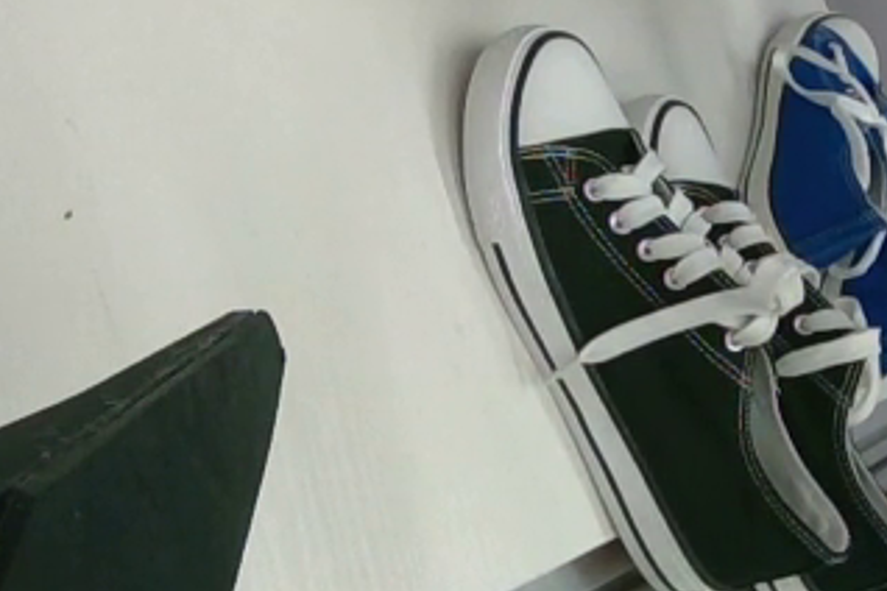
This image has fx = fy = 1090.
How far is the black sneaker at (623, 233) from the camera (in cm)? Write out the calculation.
Actual size ≈ 24.7 cm
Endpoints: (525, 31), (790, 575)
Size in pixels = sqrt((790 - 525)^2 + (575 - 31)^2) = 605 px
Distance = focal length * actual size / size in pixels = 1090 * 24.7 / 605 = 44.5 cm
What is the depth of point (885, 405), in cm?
72.7
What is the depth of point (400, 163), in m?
0.428
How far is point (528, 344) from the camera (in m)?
0.445
